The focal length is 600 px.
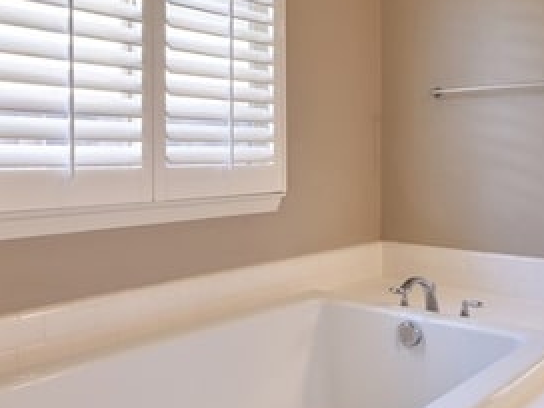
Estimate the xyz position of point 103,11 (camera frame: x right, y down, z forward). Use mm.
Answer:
(-467, -548, 1720)

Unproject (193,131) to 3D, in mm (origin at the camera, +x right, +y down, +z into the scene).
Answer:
(-247, -243, 1985)

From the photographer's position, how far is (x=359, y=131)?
9.01 ft

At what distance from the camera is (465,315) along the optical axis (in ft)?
6.76

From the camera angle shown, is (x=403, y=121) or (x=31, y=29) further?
(x=403, y=121)

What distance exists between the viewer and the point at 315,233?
2.56 meters

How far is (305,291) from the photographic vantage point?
2471 millimetres

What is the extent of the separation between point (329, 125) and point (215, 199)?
28.5 inches

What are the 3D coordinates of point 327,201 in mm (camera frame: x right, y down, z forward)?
(249, -18, 2605)

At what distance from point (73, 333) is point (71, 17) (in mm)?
873

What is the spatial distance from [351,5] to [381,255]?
1192 mm

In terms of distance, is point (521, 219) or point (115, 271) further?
point (521, 219)

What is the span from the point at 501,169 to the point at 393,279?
73 centimetres

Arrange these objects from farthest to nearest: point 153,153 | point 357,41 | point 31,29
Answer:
point 357,41, point 153,153, point 31,29

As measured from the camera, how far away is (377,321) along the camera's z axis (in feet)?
6.95

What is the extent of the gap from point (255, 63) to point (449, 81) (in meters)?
0.95

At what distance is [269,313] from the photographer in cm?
211

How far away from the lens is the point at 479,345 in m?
1.84

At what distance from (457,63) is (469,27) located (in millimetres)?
165

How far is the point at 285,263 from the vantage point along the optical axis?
2.41 meters

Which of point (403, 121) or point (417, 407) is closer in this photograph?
point (417, 407)

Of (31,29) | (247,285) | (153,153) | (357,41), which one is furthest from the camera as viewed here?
(357,41)

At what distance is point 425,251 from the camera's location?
2.74 meters
